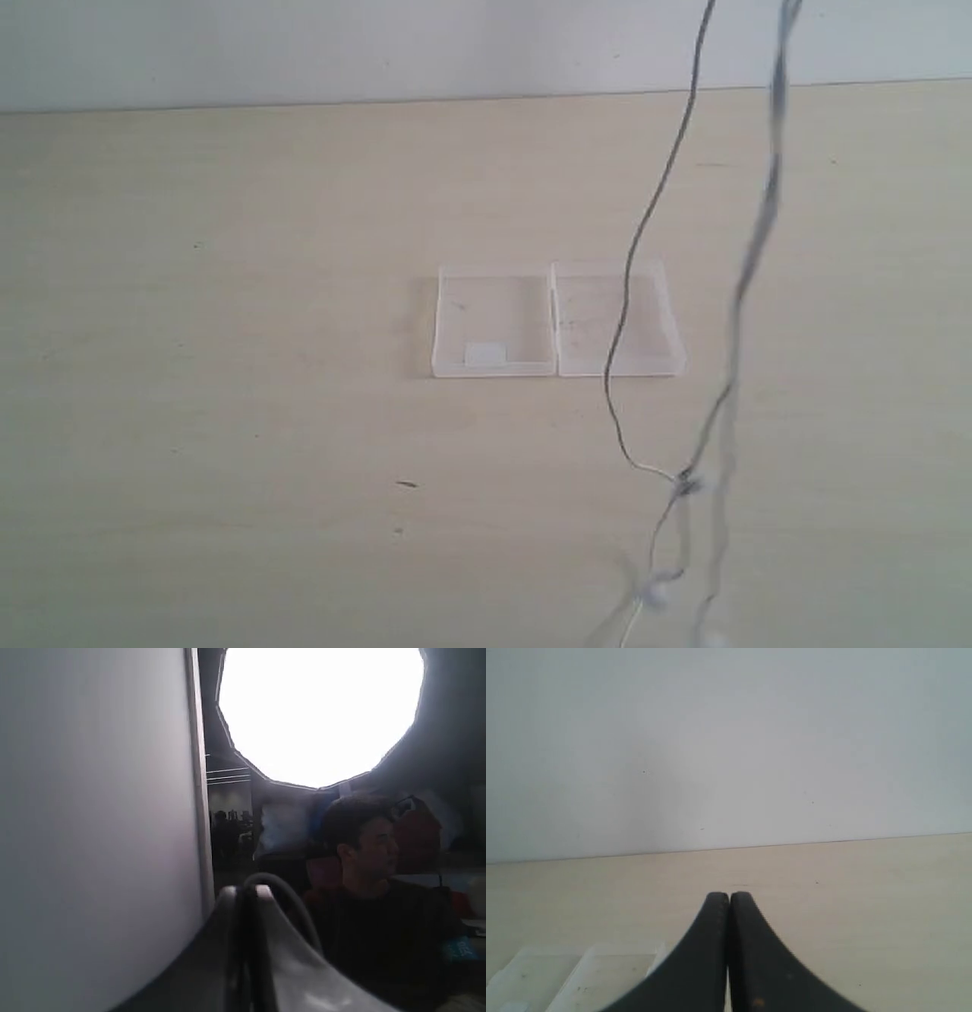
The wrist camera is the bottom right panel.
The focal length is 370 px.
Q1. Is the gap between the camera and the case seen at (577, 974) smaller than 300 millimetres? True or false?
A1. False.

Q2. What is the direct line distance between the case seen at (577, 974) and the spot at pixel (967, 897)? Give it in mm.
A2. I get 492 millimetres.

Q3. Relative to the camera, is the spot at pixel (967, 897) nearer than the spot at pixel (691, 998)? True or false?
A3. False.

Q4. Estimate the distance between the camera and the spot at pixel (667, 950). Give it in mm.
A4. The camera is 456 millimetres from the spot at pixel (667, 950).

